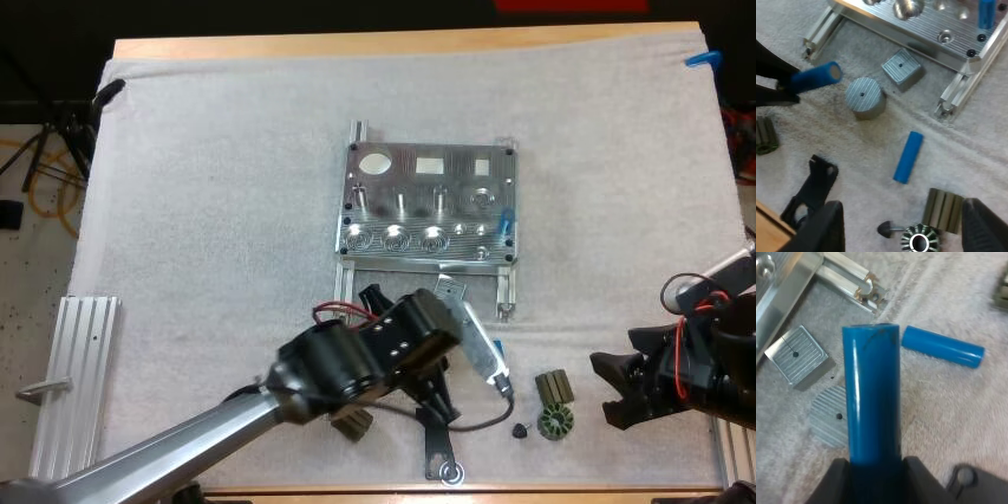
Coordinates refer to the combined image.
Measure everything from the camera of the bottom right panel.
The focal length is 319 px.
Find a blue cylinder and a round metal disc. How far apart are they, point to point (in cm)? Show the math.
Blue cylinder: pixel (873, 399), depth ≈ 8.3 cm
Round metal disc: pixel (826, 424), depth ≈ 25.1 cm
Offset in the image plane ≈ 4.2 cm
Depth offset = 25.1 − 8.3 = 16.8 cm
Total distance = √(offset in the image plane² + depth offset²) = √(4.2² + 16.8²) = 17.3 cm
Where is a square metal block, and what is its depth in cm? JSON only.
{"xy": [797, 355], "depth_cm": 25.9}
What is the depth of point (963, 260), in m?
0.272
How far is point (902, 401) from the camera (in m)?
0.270
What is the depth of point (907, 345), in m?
0.263
